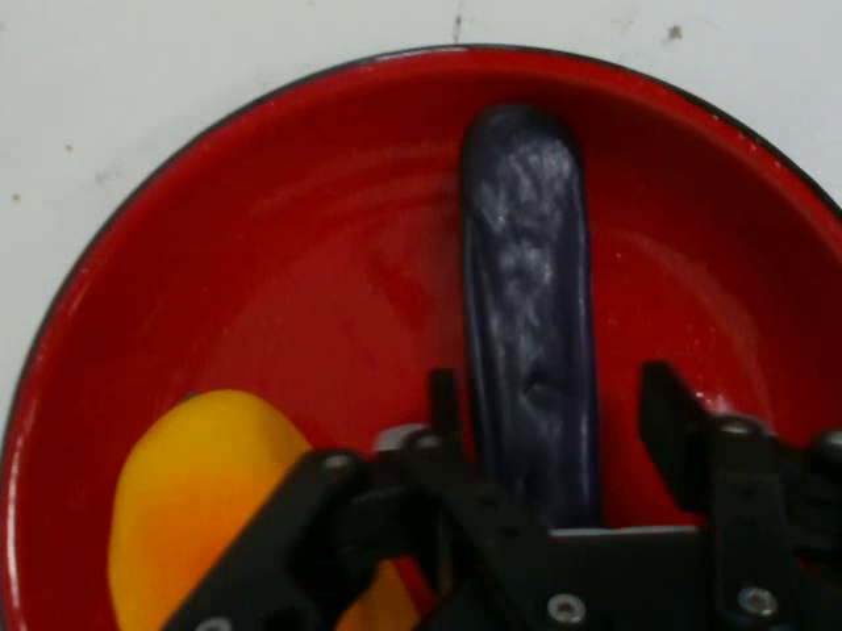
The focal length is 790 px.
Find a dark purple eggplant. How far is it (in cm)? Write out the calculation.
Location: (524, 213)
Opposite edges: (466, 319), (590, 313)
Apparent size = √((590 − 466)² + (319 − 313)²) = 124 px
Actual size ≈ 3.0 cm
Depth = focal length × actual size ÷ apparent size = 790 × 3.0 ÷ 124 = 19.1 cm
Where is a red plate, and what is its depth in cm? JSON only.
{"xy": [279, 266], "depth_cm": 24.0}
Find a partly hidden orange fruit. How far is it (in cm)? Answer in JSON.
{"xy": [208, 463], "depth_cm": 19.7}
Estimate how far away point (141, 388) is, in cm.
22.9
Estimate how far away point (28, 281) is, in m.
0.255
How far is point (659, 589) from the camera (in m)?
0.105
